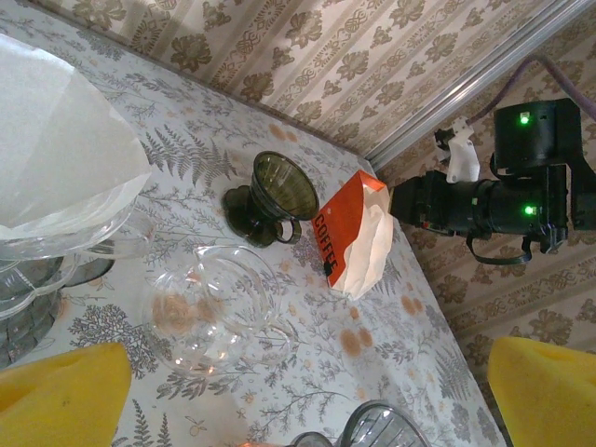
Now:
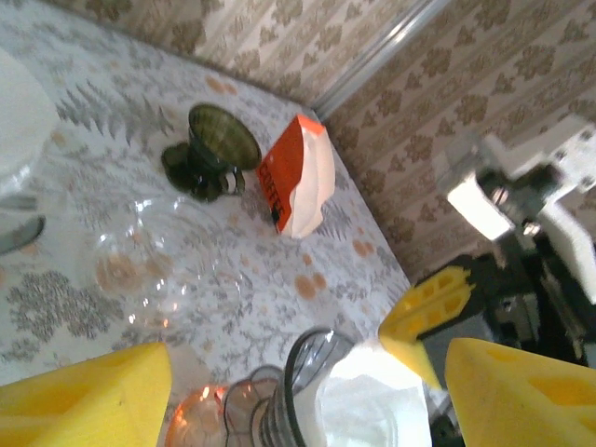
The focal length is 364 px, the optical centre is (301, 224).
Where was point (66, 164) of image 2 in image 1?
[137, 201]
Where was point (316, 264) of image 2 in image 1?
[363, 319]
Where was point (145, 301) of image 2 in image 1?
[194, 344]
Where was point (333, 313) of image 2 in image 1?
[378, 374]
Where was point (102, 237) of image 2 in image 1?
[162, 275]
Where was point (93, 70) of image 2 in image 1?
[171, 115]
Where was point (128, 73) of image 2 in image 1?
[201, 118]
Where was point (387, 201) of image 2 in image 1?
[439, 257]
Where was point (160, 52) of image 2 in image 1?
[230, 100]
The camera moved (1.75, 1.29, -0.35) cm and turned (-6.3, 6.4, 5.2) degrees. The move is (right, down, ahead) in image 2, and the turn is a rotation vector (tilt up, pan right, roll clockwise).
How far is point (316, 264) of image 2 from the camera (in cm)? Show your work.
Match in image 1: (363, 319)
Lens distortion: small
Corrected for the turn = (363, 319) rotated by (6.3, -6.4, -5.2) degrees = (327, 272)
Shift in x = 327 - 316 = 11 px
Pixels from centre = 327 - 301 = 26 px
Depth = (focal length × move right - pixels from centre × move ahead) / shift = (364 × 1.75 - 26 × (-0.35)) / 11 = (637 - (-9.1)) / 11 = 646.1 / 11 = 58.7 cm
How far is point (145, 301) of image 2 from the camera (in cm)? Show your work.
Match in image 1: (194, 344)
Lens distortion: small
Corrected for the turn = (194, 344) rotated by (6.3, -6.4, -5.2) degrees = (162, 316)
Shift in x = 162 - 145 = 17 px
Pixels from centre = 162 - 301 = -139 px
Depth = (focal length × move right - pixels from centre × move ahead) / shift = (364 × 1.75 - (-139) × (-0.35)) / 17 = (637 - 48.65) / 17 = 588.35 / 17 = 34.6 cm
